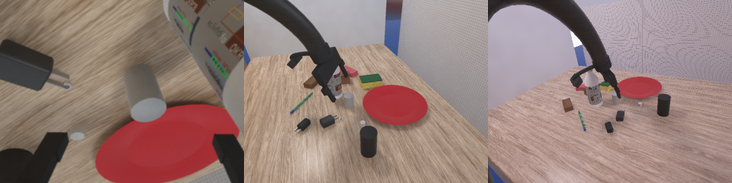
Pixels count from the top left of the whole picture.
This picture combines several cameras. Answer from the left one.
By how much should the gripper move forward to bring its tips level with the cylinder @ (143, 93)?
A) 0.05 meters B) 0.02 meters C) 0.01 meters

A)

Determine the vertical component, in the gripper camera image, of the charger @ (24, 66)'s offset from the gripper's pointing line.
A) up 0.04 meters B) down 0.04 meters

A)

What's the fingertip-to-target distance if the target is the cap @ (77, 131)?
A) 0.23 meters B) 0.14 meters

B)

Report the horizontal and vertical correction that brings the gripper in line with the nut @ (67, 83).
A) left 0.08 meters and up 0.01 meters B) right 0.08 meters and up 0.01 meters

A)

To aim at the plate @ (164, 146), must I shift up or down in what my camera sees?
A) down B) up

A)

The charger @ (24, 66), left or right of the fingertips, and how much?
A) right 0.10 meters B) left 0.10 meters

B)

If we only count the gripper's forward direction, how far is the plate @ (164, 146) from the fingertips?
A) 0.07 meters B) 0.03 meters C) 0.01 meters D) 0.15 meters

D)

which way in the cam pic up or down so the jaws face the cylinder @ (143, 93)
A) up B) down

A)

